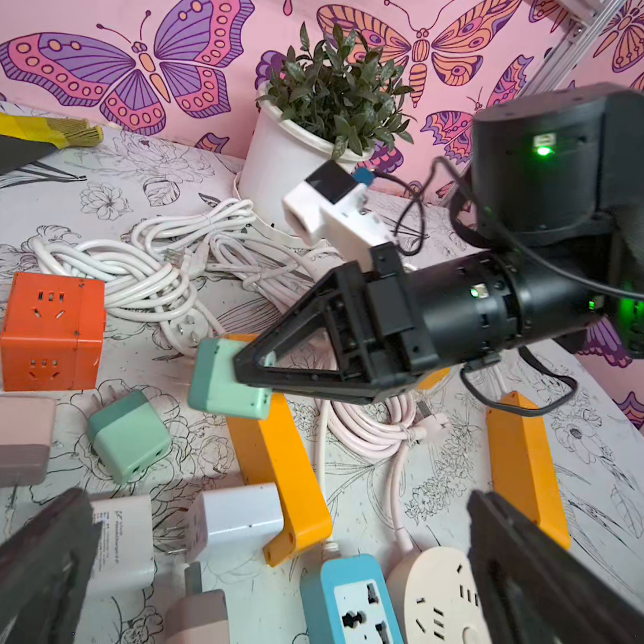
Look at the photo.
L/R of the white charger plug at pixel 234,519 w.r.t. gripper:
Left.
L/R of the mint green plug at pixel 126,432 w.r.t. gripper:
Left.
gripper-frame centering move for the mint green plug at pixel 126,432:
10.7 cm to the left, 11.1 cm down.
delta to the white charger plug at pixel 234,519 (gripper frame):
3.0 cm to the left, 13.2 cm down, 8.9 cm forward.
